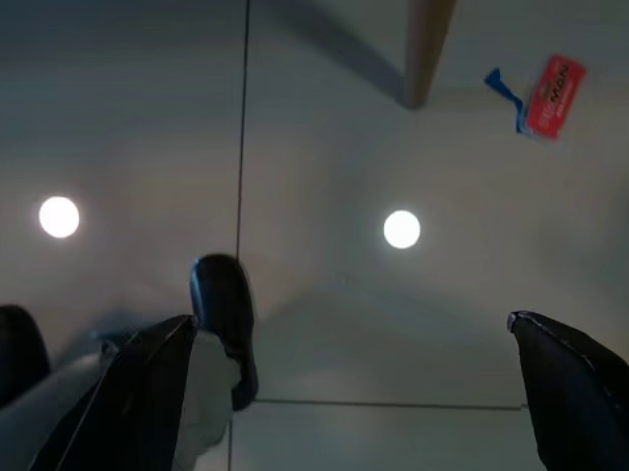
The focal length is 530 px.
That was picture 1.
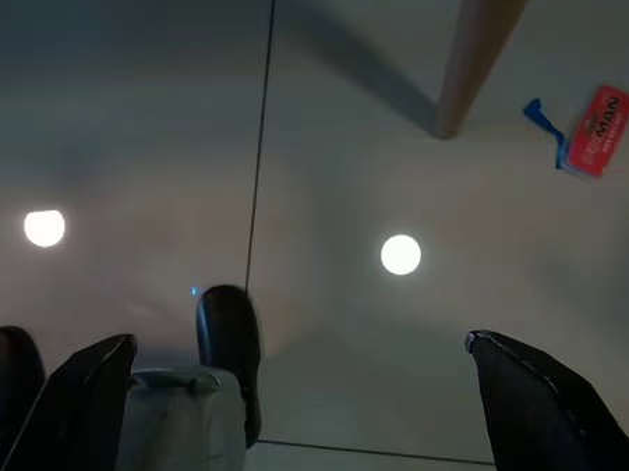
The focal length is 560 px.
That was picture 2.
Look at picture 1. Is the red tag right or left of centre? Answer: right
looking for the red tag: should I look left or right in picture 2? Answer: right
